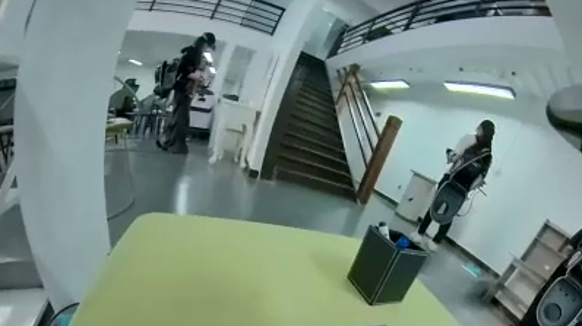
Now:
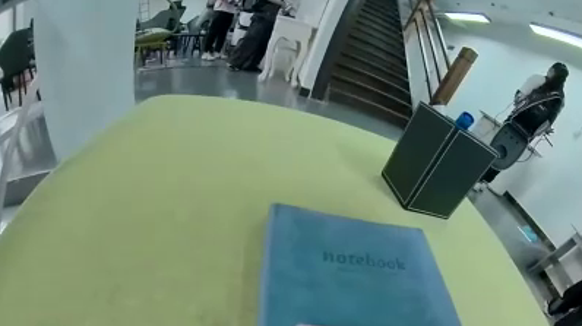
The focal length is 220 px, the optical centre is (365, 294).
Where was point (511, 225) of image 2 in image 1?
[455, 265]
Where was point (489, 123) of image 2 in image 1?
[423, 181]
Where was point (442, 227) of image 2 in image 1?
[399, 310]
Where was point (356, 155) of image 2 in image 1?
[325, 262]
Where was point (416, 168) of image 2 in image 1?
[374, 277]
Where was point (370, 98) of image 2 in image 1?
[313, 172]
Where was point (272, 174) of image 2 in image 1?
[275, 301]
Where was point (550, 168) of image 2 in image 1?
[480, 207]
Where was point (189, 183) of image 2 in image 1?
[219, 320]
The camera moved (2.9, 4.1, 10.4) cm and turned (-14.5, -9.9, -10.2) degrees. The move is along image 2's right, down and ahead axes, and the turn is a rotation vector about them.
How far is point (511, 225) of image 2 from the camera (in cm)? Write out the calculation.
In image 1: (455, 265)
Lens distortion: too large to triangulate
Depth ≈ 198.3 cm
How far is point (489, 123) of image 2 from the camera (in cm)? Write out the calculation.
In image 1: (423, 181)
Lens distortion: too large to triangulate
Depth ≈ 225.4 cm
